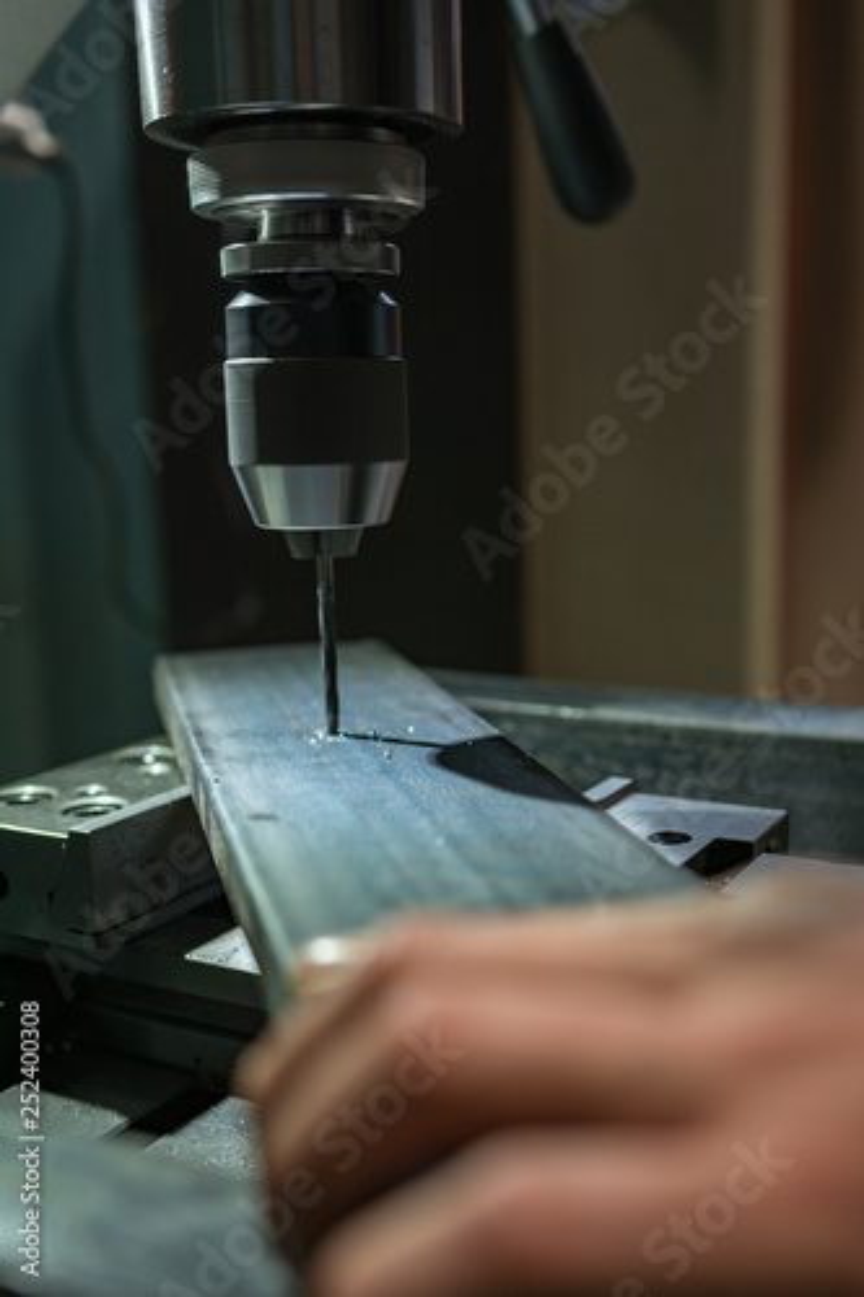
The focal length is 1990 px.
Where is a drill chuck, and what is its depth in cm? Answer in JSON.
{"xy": [317, 408], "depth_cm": 54.3}
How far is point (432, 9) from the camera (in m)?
0.53
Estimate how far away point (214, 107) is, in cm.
52.2
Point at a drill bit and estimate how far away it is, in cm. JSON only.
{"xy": [328, 642], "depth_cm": 61.1}
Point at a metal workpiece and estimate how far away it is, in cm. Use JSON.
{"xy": [374, 800], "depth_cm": 54.8}
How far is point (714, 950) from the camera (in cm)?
39.7
